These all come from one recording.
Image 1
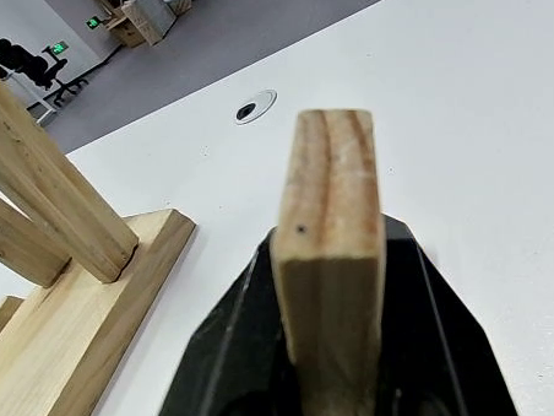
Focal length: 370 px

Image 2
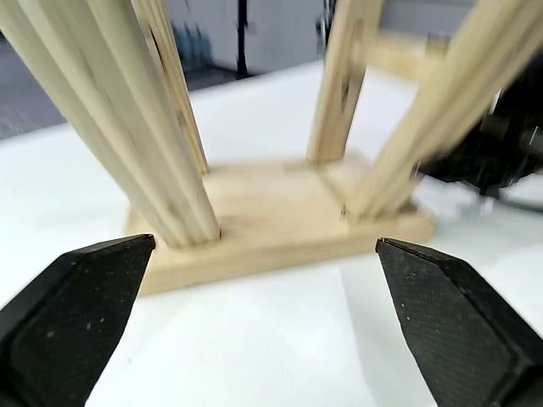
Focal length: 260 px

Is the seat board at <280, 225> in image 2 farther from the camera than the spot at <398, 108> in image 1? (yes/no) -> no
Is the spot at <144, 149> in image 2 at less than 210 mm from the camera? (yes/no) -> yes
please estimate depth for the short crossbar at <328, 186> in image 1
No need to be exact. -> 61 mm
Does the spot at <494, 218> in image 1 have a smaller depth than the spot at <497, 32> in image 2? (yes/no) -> no
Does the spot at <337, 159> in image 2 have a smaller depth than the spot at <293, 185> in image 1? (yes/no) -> no
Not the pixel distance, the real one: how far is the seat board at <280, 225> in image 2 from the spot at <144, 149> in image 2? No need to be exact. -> 107 mm
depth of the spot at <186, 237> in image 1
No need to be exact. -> 326 mm
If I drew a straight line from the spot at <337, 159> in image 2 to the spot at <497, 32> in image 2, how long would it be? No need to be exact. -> 179 mm
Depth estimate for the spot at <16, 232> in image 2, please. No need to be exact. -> 218 mm
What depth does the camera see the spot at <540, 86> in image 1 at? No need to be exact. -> 210 mm
